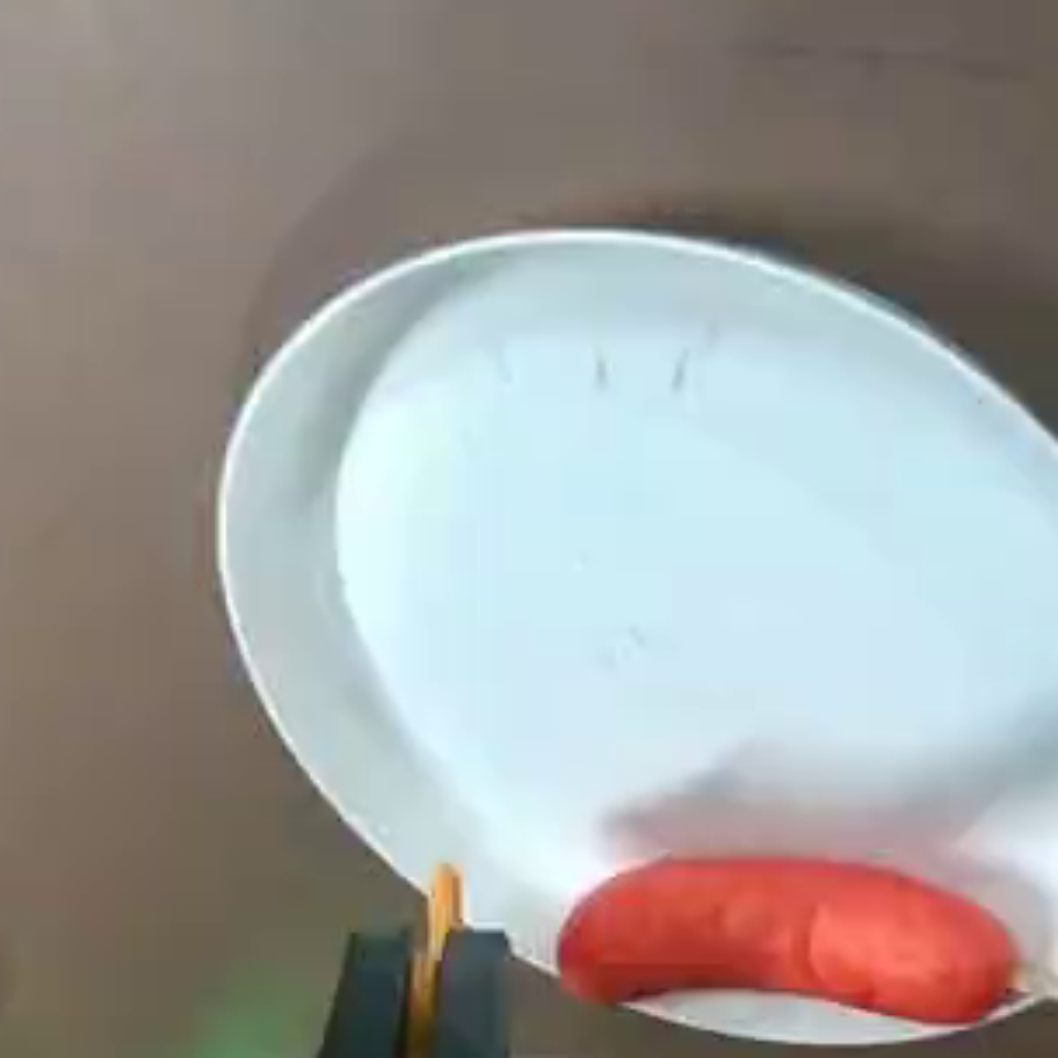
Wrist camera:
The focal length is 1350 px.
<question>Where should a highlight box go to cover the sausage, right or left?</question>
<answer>right</answer>
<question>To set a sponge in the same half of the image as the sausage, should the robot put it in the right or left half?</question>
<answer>right</answer>
